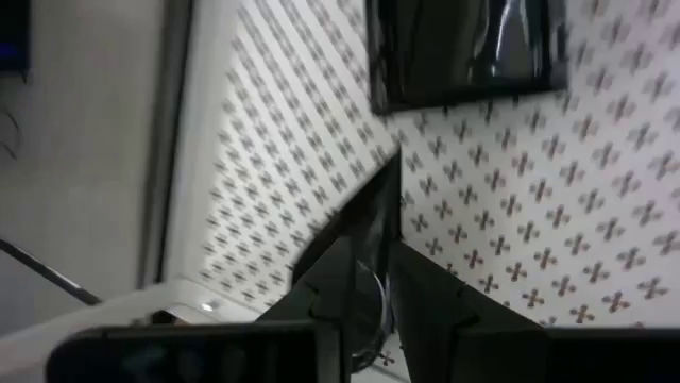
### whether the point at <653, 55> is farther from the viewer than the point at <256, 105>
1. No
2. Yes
1. No

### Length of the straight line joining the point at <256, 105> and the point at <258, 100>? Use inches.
0.1 inches

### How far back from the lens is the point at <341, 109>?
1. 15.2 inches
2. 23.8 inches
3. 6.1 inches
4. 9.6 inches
3. 6.1 inches

